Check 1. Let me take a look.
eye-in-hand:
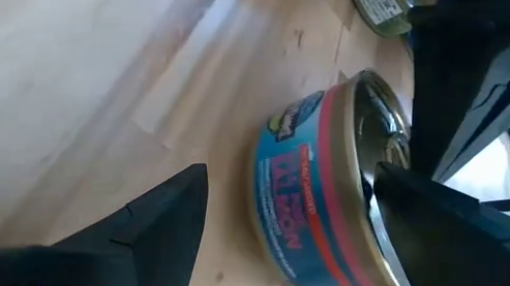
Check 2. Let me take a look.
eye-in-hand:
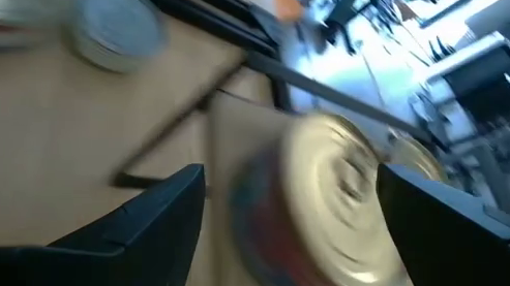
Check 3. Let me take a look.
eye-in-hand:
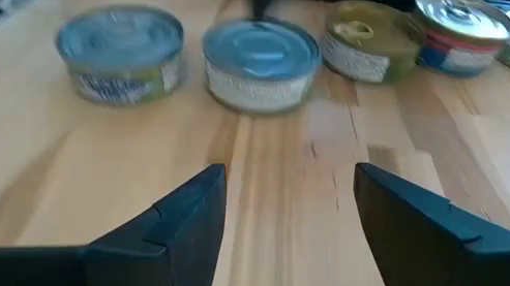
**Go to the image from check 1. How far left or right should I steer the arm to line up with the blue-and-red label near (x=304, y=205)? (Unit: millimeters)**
Right 3 millimetres.

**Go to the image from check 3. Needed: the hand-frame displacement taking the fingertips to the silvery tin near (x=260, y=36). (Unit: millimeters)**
Left 14 millimetres / up 25 millimetres / forward 167 millimetres.

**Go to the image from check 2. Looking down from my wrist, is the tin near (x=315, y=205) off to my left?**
No.

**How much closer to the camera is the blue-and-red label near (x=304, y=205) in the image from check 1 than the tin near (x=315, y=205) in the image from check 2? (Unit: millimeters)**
29 millimetres.

